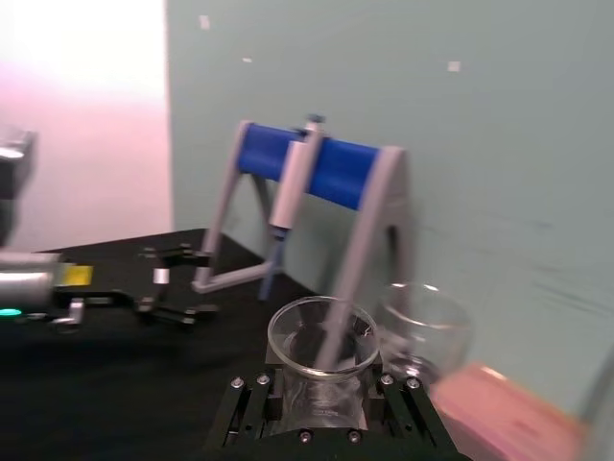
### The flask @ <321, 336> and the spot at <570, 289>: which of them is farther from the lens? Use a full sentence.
Comparing the flask @ <321, 336> with the spot at <570, 289>, the object at greater depth is the spot at <570, 289>.

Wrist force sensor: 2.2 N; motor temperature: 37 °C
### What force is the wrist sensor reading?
2.2 N

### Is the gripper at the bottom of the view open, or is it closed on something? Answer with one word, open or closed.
Closed

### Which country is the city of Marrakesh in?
Marrakesh is in Morocco.

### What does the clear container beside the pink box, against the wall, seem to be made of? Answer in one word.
Glass

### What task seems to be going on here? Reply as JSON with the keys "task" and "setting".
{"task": "handling a clear beaker with a robot gripper", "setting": "lab-style table with a pipette on a stand"}

